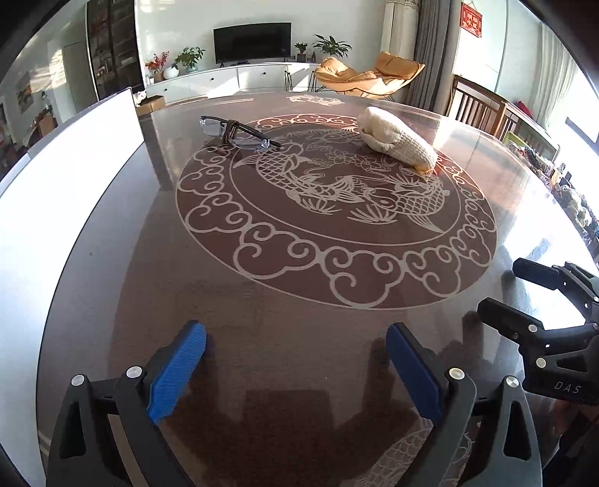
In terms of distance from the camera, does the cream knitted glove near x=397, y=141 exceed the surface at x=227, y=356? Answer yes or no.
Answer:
Yes
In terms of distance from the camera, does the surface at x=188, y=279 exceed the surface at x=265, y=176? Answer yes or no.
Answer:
No
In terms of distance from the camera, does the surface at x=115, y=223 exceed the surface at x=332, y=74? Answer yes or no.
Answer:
No
